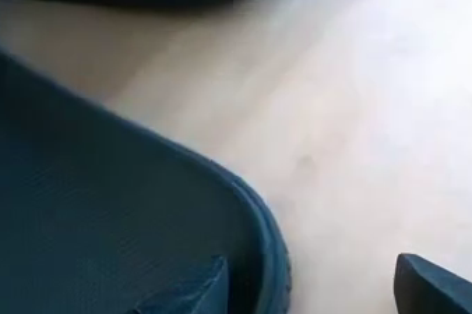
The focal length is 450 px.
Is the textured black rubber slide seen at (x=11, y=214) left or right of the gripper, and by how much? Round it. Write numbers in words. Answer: left by four inches
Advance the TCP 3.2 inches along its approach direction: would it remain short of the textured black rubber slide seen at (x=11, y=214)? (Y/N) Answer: N
